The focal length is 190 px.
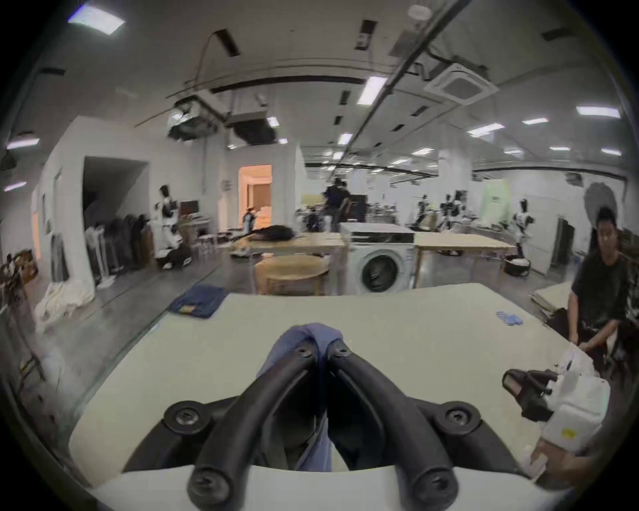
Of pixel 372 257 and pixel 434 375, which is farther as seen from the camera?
pixel 372 257

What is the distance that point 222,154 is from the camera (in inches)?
194.29

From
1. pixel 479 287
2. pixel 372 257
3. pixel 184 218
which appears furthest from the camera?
pixel 184 218

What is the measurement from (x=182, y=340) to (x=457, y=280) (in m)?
3.442

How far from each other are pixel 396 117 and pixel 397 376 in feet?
31.130

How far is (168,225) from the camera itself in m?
2.705

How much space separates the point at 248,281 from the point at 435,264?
3.441 metres

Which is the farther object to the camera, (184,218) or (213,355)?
(184,218)

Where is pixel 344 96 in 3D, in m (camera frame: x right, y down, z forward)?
(0.912, -5.922, 5.377)

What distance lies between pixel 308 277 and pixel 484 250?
6.235ft

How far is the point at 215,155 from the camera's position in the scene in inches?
186.74

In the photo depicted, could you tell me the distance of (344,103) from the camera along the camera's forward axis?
5.919m

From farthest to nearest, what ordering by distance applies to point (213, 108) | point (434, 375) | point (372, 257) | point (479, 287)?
point (213, 108)
point (372, 257)
point (479, 287)
point (434, 375)

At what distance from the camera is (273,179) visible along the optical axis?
5.787 metres

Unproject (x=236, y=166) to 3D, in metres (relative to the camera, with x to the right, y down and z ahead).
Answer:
(-2.810, -3.026, 5.559)

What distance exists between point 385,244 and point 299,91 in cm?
673.1

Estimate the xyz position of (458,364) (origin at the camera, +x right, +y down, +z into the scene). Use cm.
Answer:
(48.0, 37.5, 46.7)

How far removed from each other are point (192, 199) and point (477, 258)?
7.020 meters

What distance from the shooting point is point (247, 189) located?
6.233 m

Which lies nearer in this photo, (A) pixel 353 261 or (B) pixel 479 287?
(B) pixel 479 287

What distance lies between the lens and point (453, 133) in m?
4.667

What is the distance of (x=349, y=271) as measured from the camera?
60.94 inches

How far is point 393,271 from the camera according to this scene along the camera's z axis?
1.595 meters
